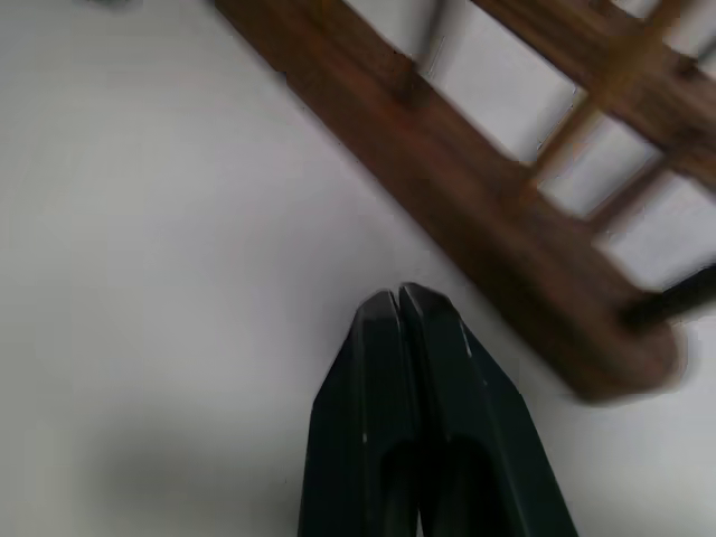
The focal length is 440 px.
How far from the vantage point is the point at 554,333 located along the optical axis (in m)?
0.11

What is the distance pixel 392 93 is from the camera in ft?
0.43

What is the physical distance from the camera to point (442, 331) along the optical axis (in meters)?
0.07

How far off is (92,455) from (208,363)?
0.03 meters

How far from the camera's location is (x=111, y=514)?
8.4 centimetres

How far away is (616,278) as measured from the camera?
10.4 centimetres

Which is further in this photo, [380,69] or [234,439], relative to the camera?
[380,69]

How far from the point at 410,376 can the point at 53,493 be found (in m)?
0.07

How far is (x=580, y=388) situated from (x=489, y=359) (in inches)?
1.91

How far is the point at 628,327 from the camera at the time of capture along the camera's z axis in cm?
9.8

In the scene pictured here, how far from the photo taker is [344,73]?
5.40 inches

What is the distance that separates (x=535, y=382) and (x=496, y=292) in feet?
0.08

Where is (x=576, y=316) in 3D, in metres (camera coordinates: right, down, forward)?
(0.051, 0.011, 0.100)

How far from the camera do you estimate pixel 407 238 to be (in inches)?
4.67

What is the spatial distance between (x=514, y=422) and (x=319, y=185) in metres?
0.09

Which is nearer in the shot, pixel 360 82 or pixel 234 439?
pixel 234 439

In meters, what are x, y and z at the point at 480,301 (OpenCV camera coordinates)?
(0.035, 0.009, 0.122)

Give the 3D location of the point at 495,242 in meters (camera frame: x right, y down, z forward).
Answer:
(0.036, -0.006, 0.110)

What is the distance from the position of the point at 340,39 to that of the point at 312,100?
0.02 meters

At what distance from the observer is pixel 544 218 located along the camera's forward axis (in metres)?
0.11
